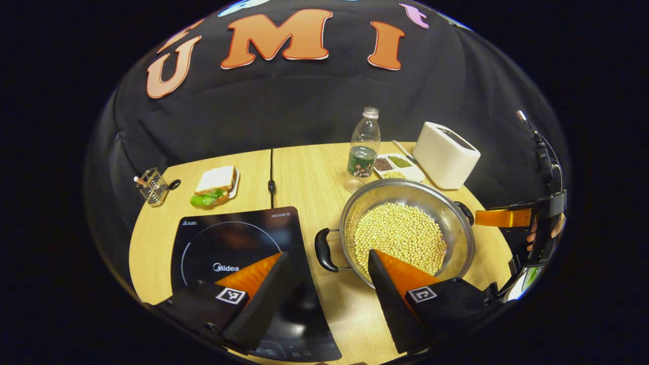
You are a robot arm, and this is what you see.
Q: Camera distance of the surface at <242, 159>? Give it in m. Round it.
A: ~0.48 m
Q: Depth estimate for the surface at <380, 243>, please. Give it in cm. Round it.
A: ~25 cm
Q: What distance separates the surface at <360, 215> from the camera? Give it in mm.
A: ~283 mm
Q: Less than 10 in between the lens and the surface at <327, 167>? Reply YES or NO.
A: NO
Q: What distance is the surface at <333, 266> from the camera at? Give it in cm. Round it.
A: ~18 cm
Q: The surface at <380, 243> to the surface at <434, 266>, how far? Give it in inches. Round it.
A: ~5 in
